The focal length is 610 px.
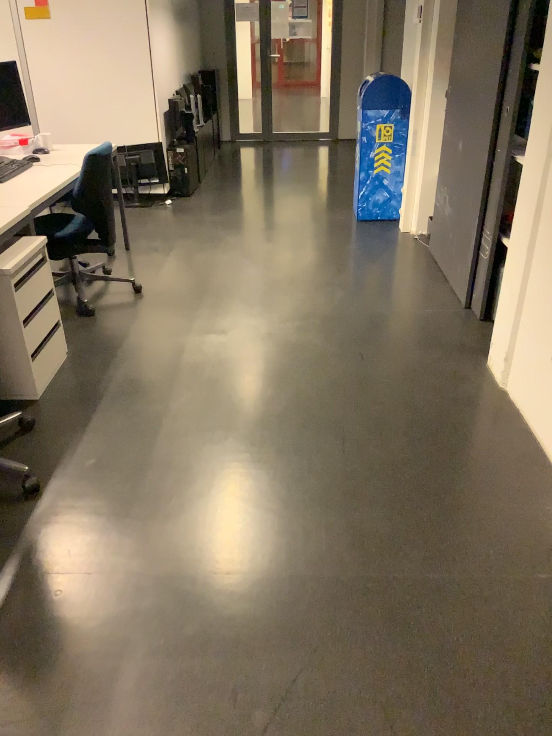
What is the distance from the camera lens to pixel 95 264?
406cm

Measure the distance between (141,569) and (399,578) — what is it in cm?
78

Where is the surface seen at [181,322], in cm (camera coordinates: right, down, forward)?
(-52, -21, 340)

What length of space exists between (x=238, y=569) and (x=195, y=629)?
9.2 inches

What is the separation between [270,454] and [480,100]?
2232 mm

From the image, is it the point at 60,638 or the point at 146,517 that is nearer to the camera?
the point at 60,638

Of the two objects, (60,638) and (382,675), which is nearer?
(382,675)

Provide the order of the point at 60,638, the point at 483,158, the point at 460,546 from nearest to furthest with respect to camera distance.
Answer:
the point at 60,638 < the point at 460,546 < the point at 483,158

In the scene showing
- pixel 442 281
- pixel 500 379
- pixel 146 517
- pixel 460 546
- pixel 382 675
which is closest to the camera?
pixel 382 675

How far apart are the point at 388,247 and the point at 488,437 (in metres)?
2.31

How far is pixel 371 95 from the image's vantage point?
4.72 metres

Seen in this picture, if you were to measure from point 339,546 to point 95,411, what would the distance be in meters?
1.25

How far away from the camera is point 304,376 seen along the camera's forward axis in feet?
9.39

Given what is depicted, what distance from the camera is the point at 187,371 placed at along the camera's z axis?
9.59 ft

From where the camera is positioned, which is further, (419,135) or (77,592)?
(419,135)

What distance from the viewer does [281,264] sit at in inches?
164

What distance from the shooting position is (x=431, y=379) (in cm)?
282

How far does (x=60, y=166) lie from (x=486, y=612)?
322cm

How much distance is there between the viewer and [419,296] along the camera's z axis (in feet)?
12.1

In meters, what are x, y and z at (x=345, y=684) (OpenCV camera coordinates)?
(0.18, 0.81, 1.53)

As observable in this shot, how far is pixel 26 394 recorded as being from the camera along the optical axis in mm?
2648

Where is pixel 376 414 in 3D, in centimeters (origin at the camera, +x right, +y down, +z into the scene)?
(43, 23, 258)

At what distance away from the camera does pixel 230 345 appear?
315 cm
